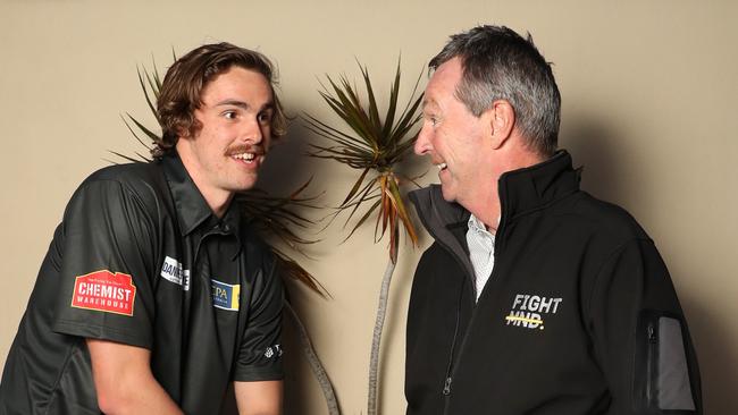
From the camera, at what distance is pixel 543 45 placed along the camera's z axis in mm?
3551

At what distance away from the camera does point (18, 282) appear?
12.3 feet

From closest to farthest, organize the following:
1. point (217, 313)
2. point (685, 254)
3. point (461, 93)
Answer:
point (461, 93) < point (217, 313) < point (685, 254)

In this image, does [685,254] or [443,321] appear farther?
[685,254]

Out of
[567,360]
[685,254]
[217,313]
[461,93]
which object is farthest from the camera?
[685,254]

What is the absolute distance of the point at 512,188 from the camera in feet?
6.88

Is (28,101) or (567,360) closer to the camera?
(567,360)

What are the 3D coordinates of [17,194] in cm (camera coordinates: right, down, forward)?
(-151, -6, 373)

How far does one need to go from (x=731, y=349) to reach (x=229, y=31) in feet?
8.03

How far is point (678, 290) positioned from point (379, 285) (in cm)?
122

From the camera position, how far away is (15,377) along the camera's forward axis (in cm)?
251

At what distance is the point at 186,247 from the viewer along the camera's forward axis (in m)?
2.61

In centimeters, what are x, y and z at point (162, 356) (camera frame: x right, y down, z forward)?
(-60, 43, 253)

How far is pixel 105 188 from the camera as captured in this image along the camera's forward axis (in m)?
2.40

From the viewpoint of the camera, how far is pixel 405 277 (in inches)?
141

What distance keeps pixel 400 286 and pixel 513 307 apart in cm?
157

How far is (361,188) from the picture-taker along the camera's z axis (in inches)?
143

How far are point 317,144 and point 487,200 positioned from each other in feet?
4.86

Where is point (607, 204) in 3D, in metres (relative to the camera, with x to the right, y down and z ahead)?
(0.57, -0.01, 2.06)

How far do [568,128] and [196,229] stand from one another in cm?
167

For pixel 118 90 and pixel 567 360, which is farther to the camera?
pixel 118 90

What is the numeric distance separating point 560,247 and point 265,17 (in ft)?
6.72

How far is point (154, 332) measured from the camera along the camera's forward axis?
98.0 inches
